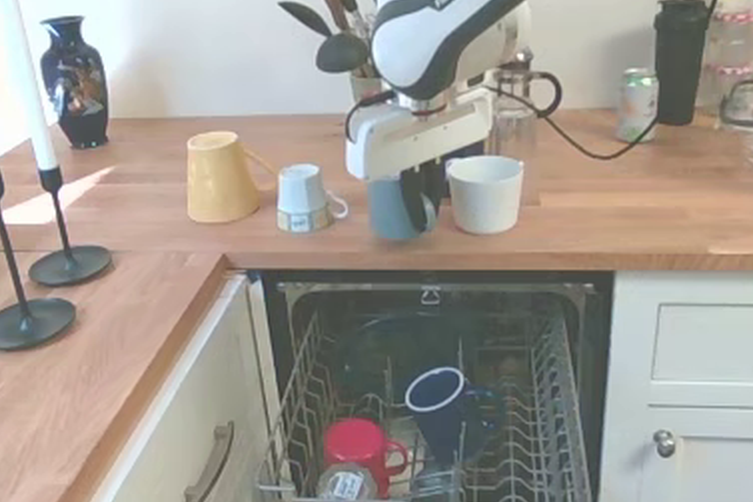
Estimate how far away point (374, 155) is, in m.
0.900
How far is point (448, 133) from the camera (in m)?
0.954
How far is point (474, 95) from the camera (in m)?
0.943
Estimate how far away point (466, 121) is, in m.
0.964
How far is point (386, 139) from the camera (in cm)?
90.5
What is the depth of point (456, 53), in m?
0.719
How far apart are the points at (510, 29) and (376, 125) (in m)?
0.184
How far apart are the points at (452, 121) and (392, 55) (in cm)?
22.3
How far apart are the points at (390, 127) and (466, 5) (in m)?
0.234
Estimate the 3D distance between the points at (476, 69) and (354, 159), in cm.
19.1
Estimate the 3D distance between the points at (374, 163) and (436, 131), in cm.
9.2
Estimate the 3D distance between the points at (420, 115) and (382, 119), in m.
0.049
